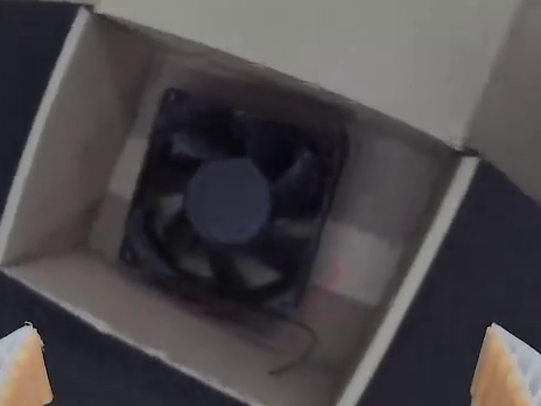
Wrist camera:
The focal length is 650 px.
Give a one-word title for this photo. Unboxing
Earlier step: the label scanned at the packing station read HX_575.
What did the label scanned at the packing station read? The label read HX_575.
Guess how far the fan near (231, 212) is from the lens. about 30.4 cm
So how far is pixel (393, 405) from pixel (350, 363)? about 6.2 cm
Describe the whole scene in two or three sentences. An open cardboard box sits on a dark surface, seen from above. Inside it is a square black cooling fan with a round grey hub and thin wires beside it. The tips of two white and orange gripper fingers show at the lower corners.
How far back from the lens is pixel (290, 298)? about 29.7 cm
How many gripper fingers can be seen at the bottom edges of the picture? Two fingers
If you stretched a string from pixel (409, 71) straight to the fan near (231, 212), how long would it be? about 11.8 cm
